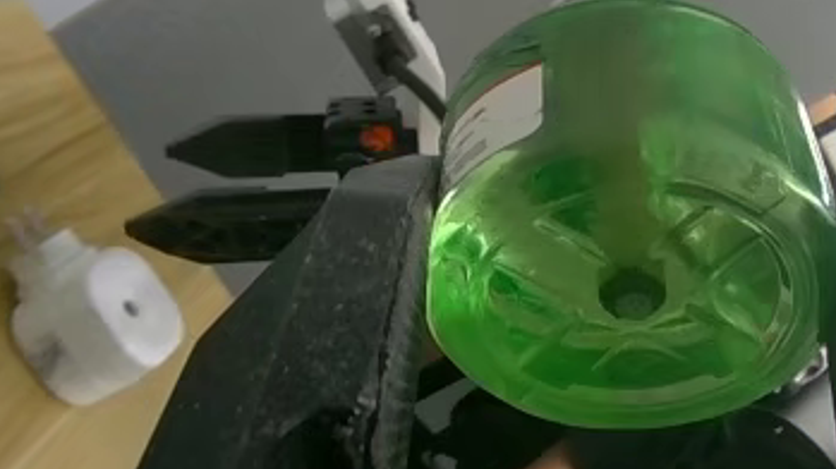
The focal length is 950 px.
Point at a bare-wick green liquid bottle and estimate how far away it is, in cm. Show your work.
Position in the image: (633, 269)
Endpoints: (445, 182), (833, 224)
Size in pixels = √((833 − 445)² + (224 − 182)²) = 390 px
Real size ≈ 3.9 cm
Distance = focal length × real size / size in pixels = 950 × 3.9 / 390 = 9.5 cm
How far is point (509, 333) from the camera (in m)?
0.104
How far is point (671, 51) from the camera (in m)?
0.100
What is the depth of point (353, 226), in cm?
8.3
